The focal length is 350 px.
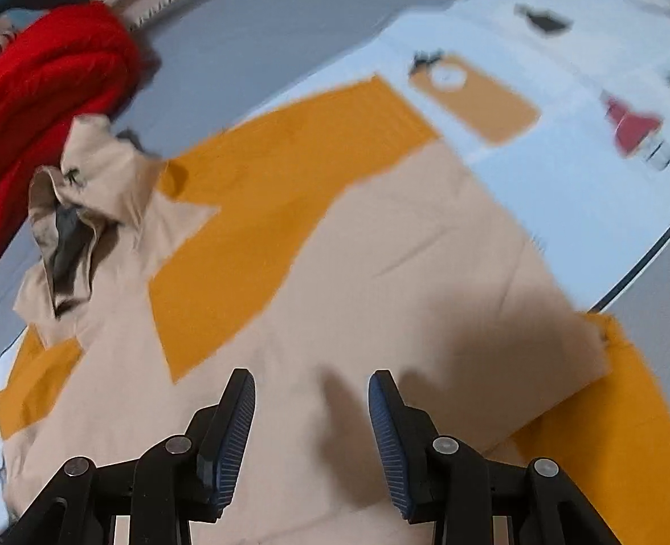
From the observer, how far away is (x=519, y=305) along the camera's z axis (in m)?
0.16

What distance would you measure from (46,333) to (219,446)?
314 millimetres

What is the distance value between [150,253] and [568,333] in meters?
0.29

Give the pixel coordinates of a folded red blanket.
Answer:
(23, 127)

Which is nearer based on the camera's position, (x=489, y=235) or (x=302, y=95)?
(x=489, y=235)

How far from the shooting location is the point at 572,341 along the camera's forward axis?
0.14m

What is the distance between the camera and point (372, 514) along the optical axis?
0.496ft

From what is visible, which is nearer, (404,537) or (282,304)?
(404,537)

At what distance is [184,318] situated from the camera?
223 mm

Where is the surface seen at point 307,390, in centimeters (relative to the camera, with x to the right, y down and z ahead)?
(-1.5, 6.5, 18.7)

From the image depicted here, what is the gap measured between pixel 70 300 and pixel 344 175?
0.28 metres

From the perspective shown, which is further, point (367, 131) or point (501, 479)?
point (367, 131)

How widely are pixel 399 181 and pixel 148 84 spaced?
47.7 centimetres

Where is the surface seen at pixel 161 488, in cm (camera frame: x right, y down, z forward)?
(-3.6, 4.5, 5.7)

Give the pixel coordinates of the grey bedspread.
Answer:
[280, 13]

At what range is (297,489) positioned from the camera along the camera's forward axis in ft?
0.55

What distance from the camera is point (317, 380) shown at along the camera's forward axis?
7.32 inches

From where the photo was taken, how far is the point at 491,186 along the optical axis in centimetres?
20.6

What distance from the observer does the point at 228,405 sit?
9.3 centimetres
